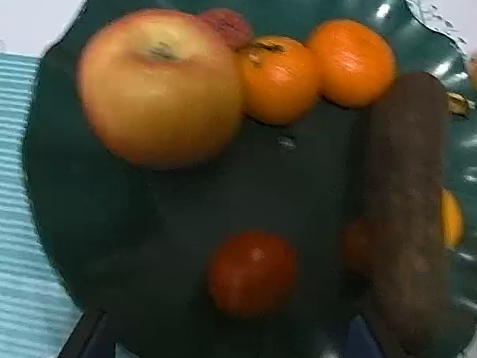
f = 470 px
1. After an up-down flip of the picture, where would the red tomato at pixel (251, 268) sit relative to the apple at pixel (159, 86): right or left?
Right
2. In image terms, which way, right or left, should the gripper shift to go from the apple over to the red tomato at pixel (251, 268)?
Right
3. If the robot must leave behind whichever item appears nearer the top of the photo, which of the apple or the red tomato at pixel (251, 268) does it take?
The red tomato
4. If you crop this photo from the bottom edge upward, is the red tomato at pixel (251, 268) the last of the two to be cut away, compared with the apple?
No
